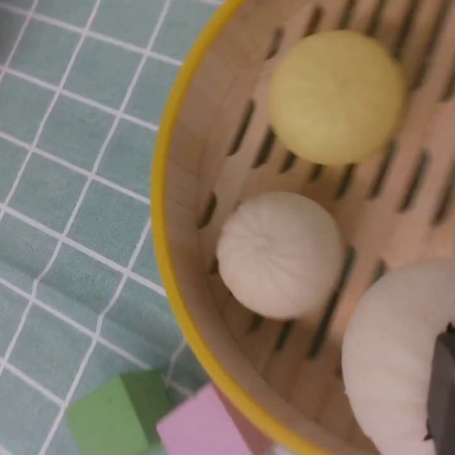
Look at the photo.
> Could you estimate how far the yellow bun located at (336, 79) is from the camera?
Around 22.3 centimeters
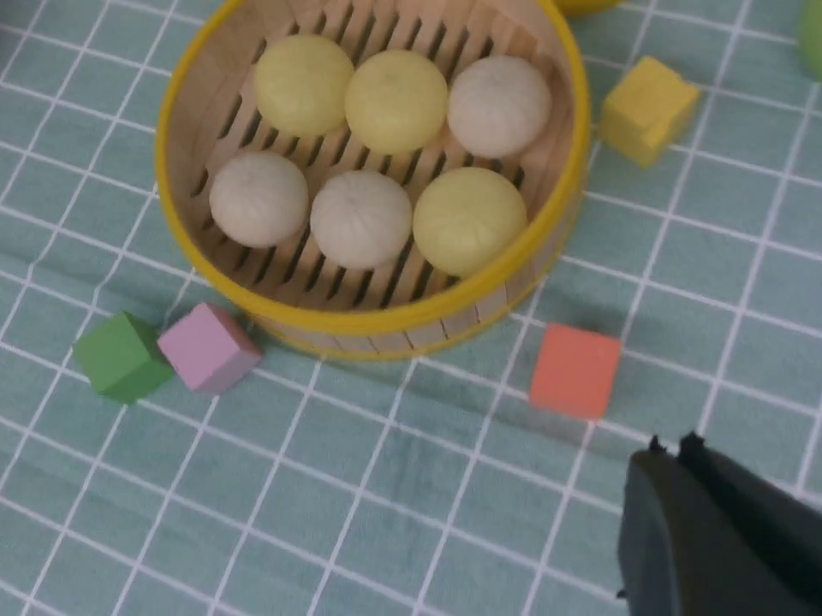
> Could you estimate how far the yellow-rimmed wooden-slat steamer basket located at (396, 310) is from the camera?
Around 35.0 centimeters
